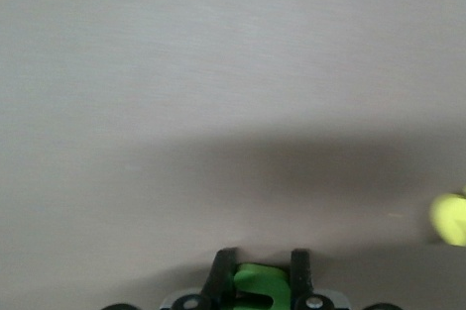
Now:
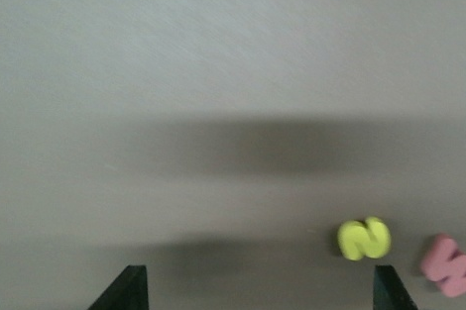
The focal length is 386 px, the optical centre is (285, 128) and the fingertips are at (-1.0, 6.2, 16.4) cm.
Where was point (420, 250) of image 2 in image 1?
out of view
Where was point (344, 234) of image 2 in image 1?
[440, 213]
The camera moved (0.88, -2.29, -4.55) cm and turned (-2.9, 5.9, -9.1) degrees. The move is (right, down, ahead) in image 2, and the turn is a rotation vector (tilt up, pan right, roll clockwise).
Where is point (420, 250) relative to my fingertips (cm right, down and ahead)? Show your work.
Match in image 1: out of view, so can't triangulate
Estimated depth ≈ 21.3 cm
Right of the camera = (x − centre x) × depth / focal length = (420 − 285) × 21.3 / 386 = 7.4 cm
Down from the camera = (y − centre y) × depth / focal length = (250 − 128) × 21.3 / 386 = 6.7 cm
From the fingertips = (right, down, depth) − fingertips = (7.4, 6.7, 21.3) − (-1.0, 6.2, 16.4) = (8.4, 0.5, 4.9) cm
Is that point where the fingertips would close? no
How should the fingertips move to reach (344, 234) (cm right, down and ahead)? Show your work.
Match in image 1: (440, 213)
Lens distortion: small
Without the rotation = (440, 213) rotated by (2.9, -5.9, 9.1) degrees = (381, 210)
Disparity in x = 381 − 344 = 37 px
Pixels from centre = 381 − 285 = 96 px
Depth = (focal length × move right − pixels from centre × move ahead) / disparity = (386 × 0.88 − 96 × (-4.55)) / 37 = (339.68 − (-436.8)) / 37 = 776.48 / 37 = 21.0 cm
Right of the camera = (x − centre x) × depth / focal length = (344 − 285) × 21.0 / 386 = 3.2 cm
Down from the camera = (y − centre y) × depth / focal length = (234 − 128) × 21.0 / 386 = 5.8 cm
From the fingertips = (right, down, depth) − fingertips = (3.2, 5.8, 21.0) − (-1.0, 6.2, 16.4) = (4.2, -0.4, 4.6) cm
Is that point where the fingertips would close? no
